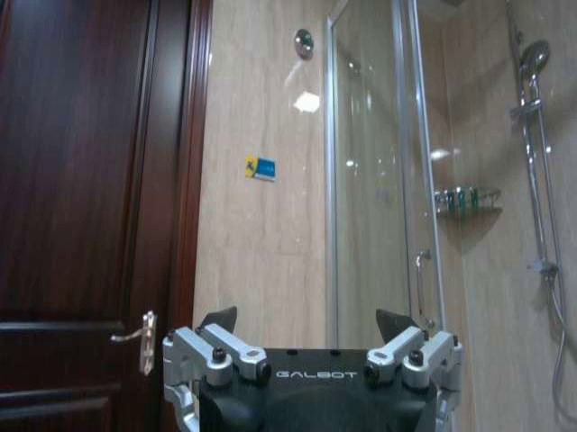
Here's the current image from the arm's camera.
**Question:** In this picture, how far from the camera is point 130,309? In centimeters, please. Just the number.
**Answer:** 90.0

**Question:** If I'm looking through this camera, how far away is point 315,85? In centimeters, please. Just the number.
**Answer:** 125.0

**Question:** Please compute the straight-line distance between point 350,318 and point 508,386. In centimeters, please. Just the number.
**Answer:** 77.1

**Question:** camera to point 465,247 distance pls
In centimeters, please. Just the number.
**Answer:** 149.7

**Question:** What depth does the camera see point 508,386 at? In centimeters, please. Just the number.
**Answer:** 125.3

